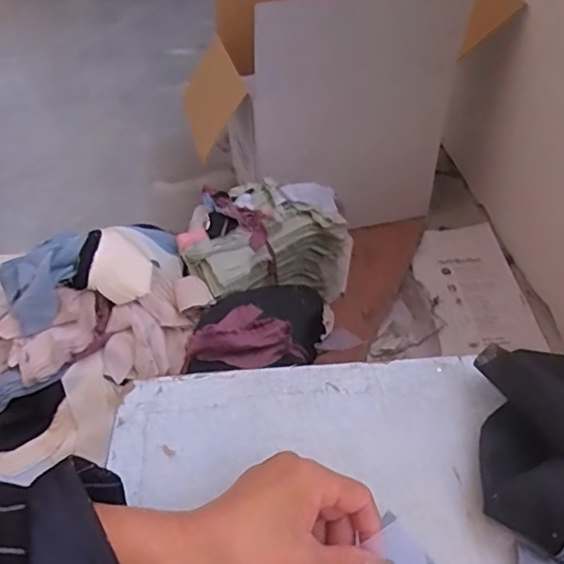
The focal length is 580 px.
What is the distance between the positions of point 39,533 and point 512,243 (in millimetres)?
1599

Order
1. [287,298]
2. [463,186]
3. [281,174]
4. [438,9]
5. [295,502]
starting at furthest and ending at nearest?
[463,186] → [281,174] → [438,9] → [287,298] → [295,502]

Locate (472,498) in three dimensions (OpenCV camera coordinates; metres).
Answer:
(0.126, 0.144, 0.387)

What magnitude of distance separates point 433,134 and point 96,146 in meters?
0.953

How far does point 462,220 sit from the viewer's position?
137.8cm

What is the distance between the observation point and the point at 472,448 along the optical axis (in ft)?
1.349

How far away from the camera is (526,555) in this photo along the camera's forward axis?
0.354 meters

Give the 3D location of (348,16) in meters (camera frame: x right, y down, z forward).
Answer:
(0.119, -0.480, 1.053)

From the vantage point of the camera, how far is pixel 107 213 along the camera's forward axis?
151.1 centimetres

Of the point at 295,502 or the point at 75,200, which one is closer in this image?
the point at 295,502

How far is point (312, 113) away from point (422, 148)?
0.268 metres

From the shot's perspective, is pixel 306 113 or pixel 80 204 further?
pixel 80 204

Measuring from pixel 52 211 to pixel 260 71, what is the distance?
728mm

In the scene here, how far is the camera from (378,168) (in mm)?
1288

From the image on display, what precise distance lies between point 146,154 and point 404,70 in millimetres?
699

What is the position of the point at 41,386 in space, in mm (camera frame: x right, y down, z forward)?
(-381, 166, 924)

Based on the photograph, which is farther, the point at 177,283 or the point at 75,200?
the point at 75,200

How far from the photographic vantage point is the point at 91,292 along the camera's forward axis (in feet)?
3.073

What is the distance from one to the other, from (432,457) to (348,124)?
3.026 feet

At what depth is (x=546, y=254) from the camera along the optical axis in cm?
167.4

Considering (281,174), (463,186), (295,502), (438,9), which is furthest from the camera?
(463,186)

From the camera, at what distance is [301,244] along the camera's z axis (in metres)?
1.023

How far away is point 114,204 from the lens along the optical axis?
1.519m
